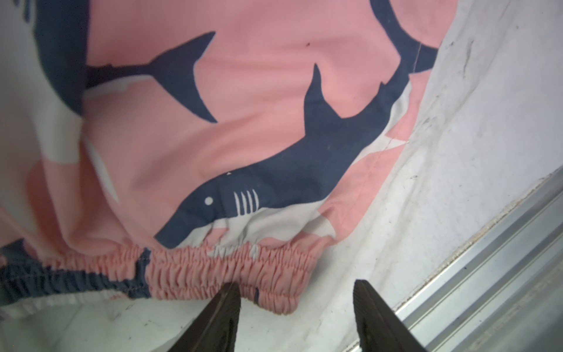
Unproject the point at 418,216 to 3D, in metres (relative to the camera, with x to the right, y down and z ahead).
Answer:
(0.086, 0.025, 0.128)

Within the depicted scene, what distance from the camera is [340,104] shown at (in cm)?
10.8

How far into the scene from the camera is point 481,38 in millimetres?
123

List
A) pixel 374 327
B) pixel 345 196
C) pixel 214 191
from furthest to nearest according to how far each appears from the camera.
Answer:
pixel 345 196, pixel 214 191, pixel 374 327

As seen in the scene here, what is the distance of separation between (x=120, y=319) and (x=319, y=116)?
0.142m

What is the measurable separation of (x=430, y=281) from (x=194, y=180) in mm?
162

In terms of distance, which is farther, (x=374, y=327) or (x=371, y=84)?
(x=371, y=84)

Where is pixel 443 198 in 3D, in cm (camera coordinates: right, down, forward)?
(10.4, 1.4, 13.0)

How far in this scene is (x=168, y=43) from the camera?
0.085 meters

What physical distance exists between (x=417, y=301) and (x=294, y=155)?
0.129m

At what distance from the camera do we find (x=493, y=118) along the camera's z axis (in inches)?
5.13

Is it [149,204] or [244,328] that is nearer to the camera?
[149,204]

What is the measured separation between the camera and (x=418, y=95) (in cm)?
12.0

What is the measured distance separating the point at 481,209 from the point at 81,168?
228 millimetres

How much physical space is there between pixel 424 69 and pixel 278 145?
10.1 centimetres

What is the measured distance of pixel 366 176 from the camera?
0.118 meters

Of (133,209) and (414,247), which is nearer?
(133,209)

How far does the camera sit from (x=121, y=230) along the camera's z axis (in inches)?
3.48

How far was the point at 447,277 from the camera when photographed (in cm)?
13.7

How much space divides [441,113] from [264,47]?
0.114 meters

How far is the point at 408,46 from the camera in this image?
11.5 centimetres

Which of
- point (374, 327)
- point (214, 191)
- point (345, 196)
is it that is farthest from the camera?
point (345, 196)

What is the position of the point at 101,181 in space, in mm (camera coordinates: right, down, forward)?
(-76, 2, 81)
